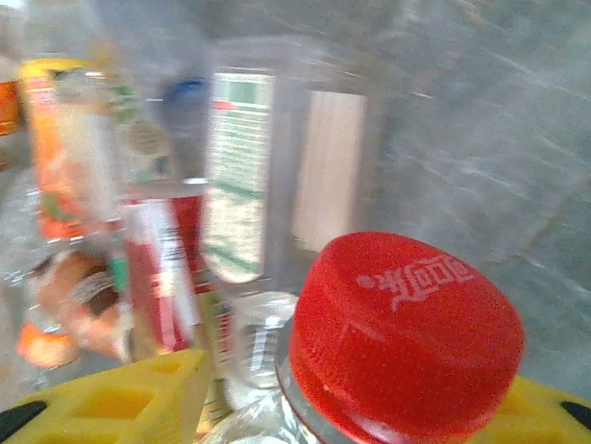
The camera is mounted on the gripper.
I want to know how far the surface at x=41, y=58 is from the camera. Around 25.4 centimetres.
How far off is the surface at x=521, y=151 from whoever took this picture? Around 12.9 centimetres.
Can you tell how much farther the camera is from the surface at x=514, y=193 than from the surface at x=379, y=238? Around 6.6 centimetres.
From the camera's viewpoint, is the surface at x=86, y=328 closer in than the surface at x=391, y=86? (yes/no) No.
